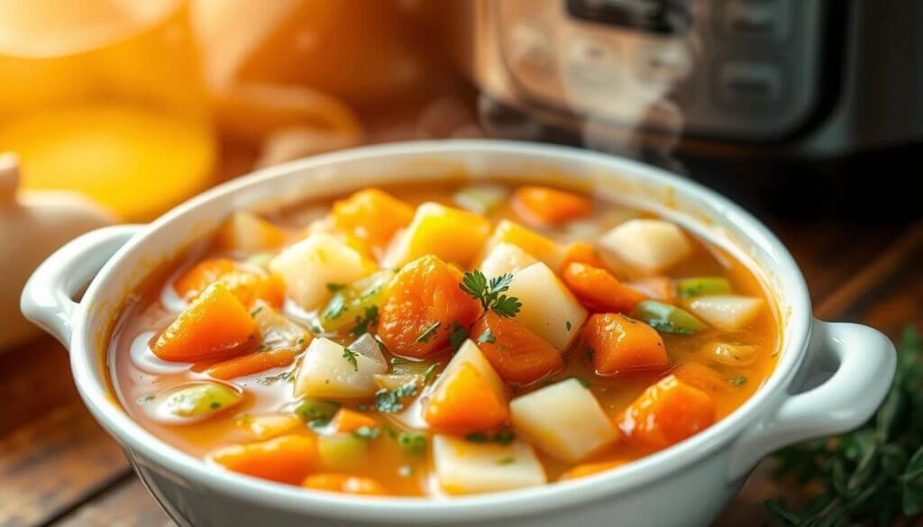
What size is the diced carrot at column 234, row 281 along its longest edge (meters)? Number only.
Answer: 0.030
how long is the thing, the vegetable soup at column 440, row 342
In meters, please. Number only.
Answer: 0.174
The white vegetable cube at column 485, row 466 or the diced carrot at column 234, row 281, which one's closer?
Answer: white vegetable cube
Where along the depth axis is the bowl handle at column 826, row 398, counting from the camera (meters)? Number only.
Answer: 0.412
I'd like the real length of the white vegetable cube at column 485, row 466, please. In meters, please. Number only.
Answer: 0.026
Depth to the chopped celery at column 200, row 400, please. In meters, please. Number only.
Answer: 0.442
